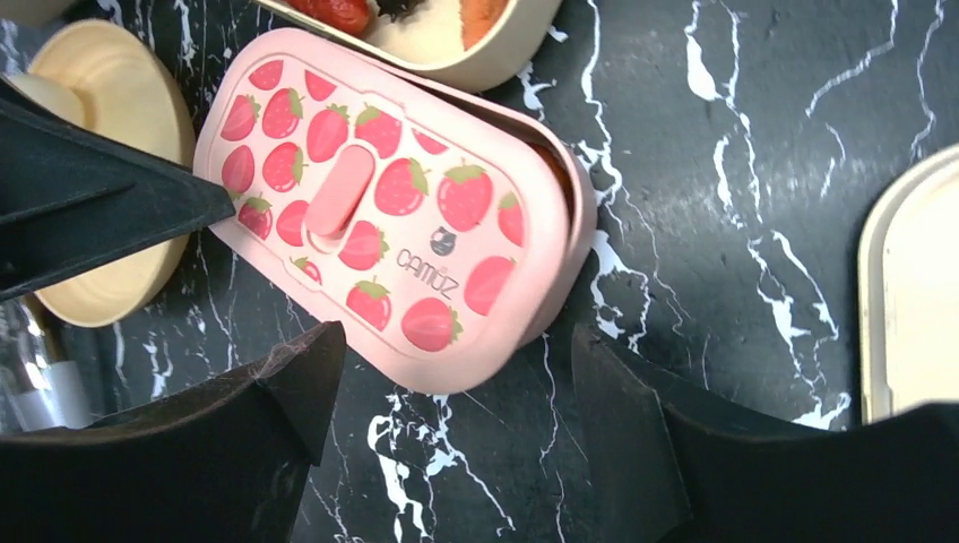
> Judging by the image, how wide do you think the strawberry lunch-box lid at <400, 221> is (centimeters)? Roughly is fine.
~10 centimeters
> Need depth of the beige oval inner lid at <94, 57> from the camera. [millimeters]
~337 millimeters
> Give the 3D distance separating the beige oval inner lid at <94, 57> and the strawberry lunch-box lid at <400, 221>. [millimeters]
~309 millimeters
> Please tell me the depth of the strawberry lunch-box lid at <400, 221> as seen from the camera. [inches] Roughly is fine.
~7 inches
